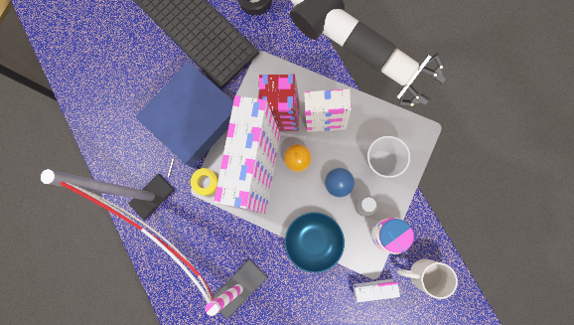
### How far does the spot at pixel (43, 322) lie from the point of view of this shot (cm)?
Roughly 164.0 centimeters from the viewpoint.

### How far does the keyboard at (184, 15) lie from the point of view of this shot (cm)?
Roughly 109.8 centimeters from the viewpoint.

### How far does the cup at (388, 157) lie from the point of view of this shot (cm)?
Roughly 102.2 centimeters from the viewpoint.

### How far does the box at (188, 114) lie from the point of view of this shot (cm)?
Roughly 101.3 centimeters from the viewpoint.

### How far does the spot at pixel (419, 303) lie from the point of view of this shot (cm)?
Roughly 97.5 centimeters from the viewpoint.

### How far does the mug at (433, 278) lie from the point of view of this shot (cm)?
Roughly 97.7 centimeters from the viewpoint.

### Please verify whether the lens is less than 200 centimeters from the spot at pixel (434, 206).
Yes

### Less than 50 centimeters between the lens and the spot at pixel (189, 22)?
No

